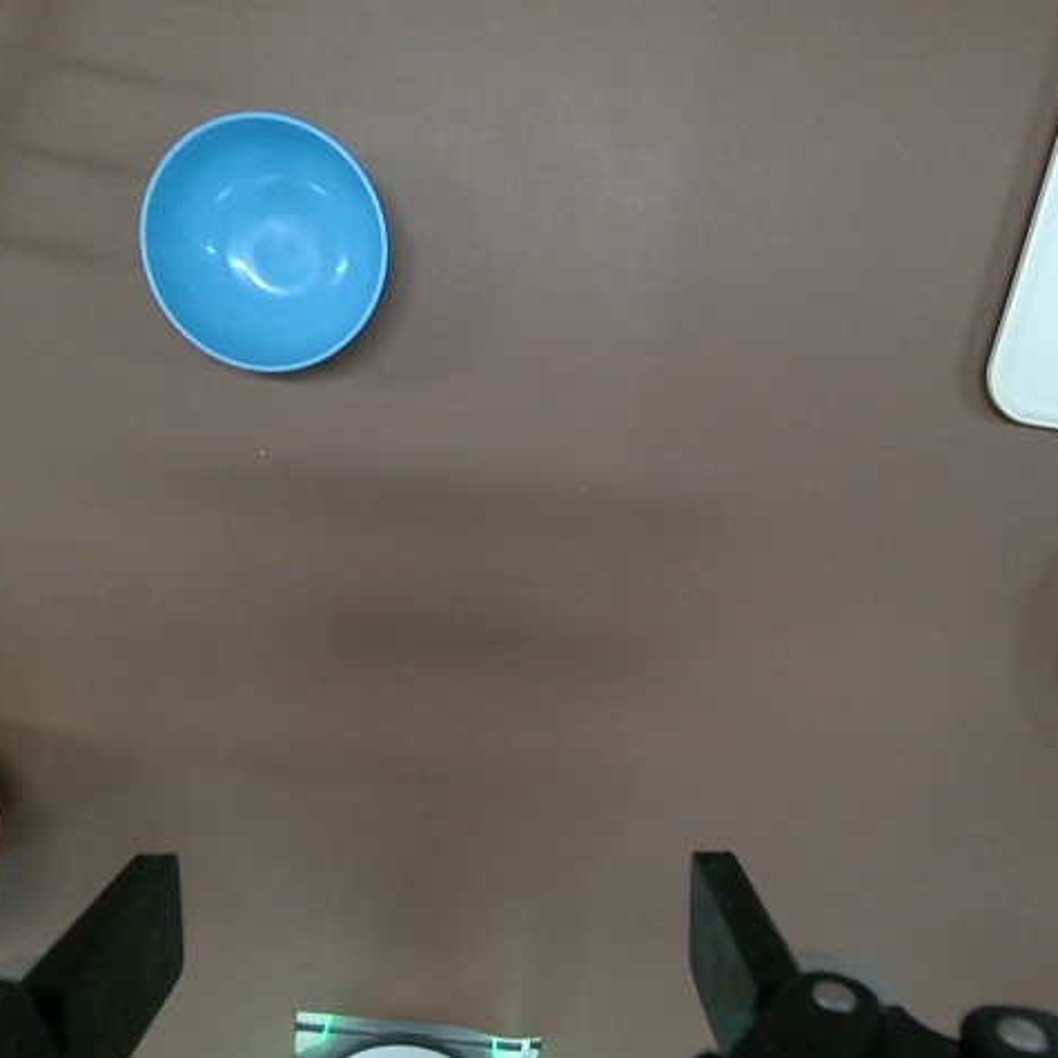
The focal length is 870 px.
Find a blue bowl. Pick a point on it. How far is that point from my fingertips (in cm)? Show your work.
Where the fingertips would meet: at (438, 870), depth ≈ 16.4 cm
Blue bowl: at (259, 223), depth ≈ 49.6 cm
Forward = object depth - fingertip depth = 49.6 - 16.4 = 33.2 cm
Right of the fingertips ≈ -12.4 cm
Down from the fingertips ≈ -24.7 cm
Total distance = √(forward² + right² + down²) = √(33.2² + (-12.4)² + (-24.7)²) = 43.2 cm
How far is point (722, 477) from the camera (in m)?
0.550
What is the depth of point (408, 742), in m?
0.600
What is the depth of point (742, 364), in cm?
53.1
